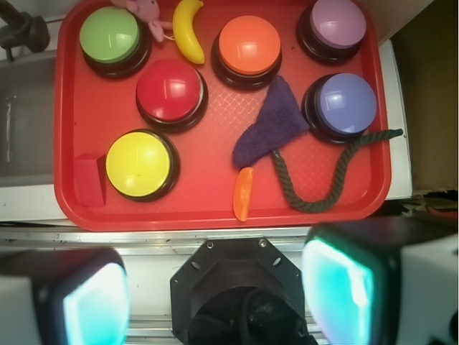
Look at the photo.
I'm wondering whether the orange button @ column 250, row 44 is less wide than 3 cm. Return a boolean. false
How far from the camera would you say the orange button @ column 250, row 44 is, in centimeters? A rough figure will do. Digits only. 26
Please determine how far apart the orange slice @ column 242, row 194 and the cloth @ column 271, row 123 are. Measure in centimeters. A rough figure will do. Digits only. 9
